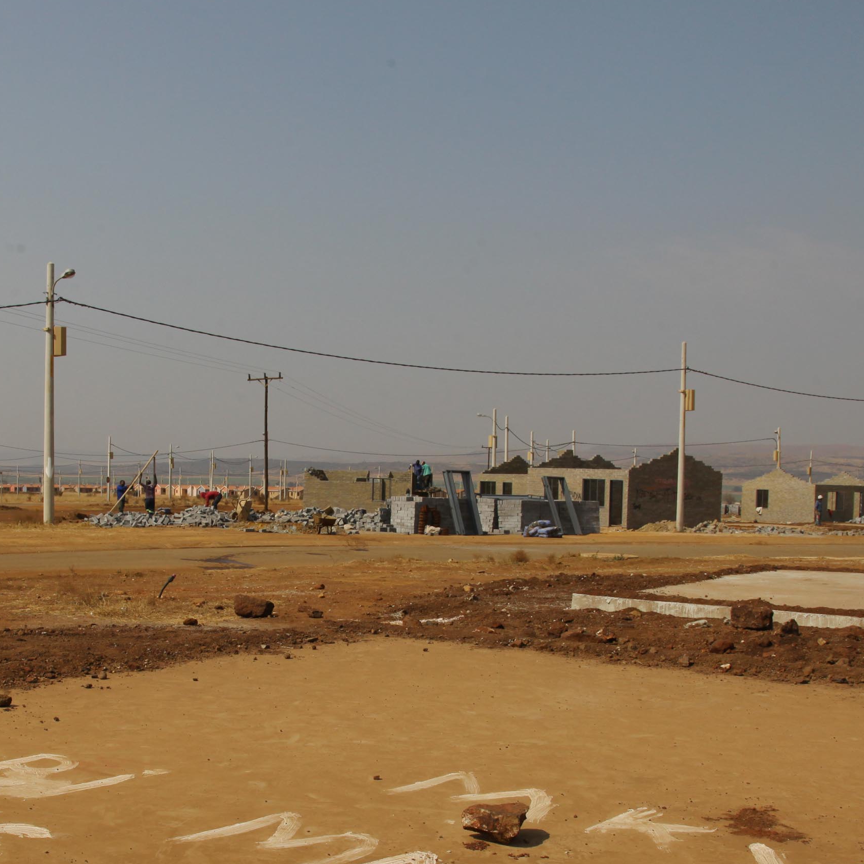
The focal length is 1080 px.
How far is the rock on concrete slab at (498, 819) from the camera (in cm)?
547.7
